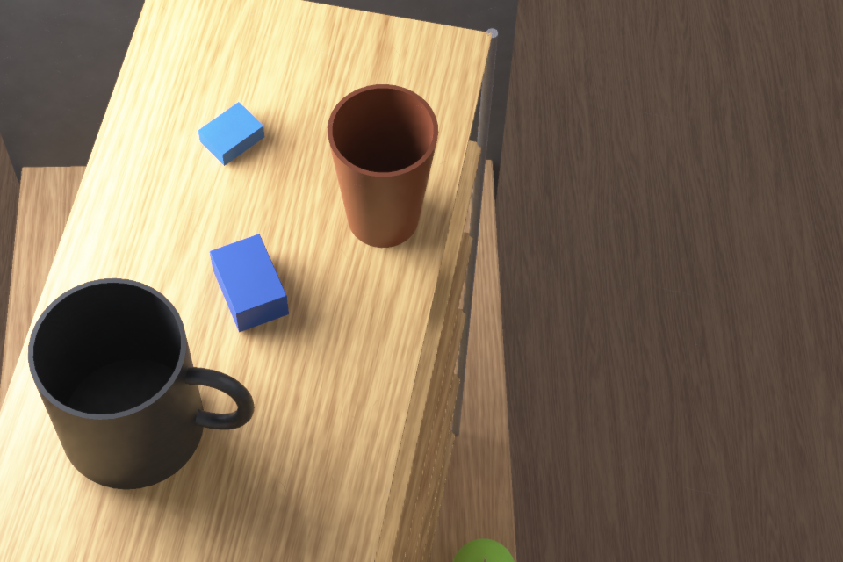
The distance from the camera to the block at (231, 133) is 1.11 m.
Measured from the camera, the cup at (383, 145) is 1.07 m away.
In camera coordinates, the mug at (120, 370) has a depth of 1.04 m.
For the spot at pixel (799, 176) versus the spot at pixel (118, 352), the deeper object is the spot at pixel (799, 176).
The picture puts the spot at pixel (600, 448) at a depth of 2.82 m.
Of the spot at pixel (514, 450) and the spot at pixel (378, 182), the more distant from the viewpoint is the spot at pixel (514, 450).
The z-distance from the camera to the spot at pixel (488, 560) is 1.67 m.
